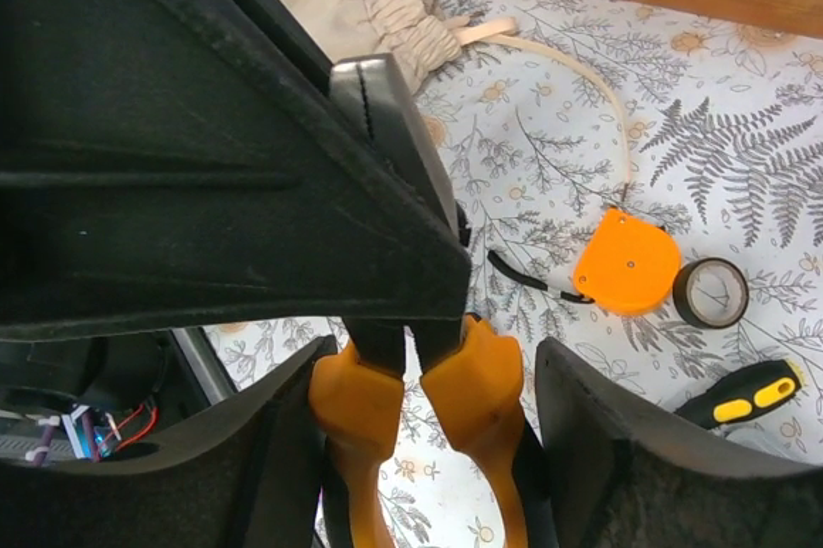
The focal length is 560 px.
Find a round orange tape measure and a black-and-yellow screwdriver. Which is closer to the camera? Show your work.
Round orange tape measure: pixel (627, 267), depth ≈ 33.9 cm
Black-and-yellow screwdriver: pixel (754, 389), depth ≈ 29.2 cm
Compare the depths: 29.2 < 33.9
Closer: black-and-yellow screwdriver
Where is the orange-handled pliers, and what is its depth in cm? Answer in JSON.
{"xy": [470, 364], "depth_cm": 10.9}
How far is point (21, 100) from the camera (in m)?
0.07
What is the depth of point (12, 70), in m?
0.07
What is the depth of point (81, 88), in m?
0.07
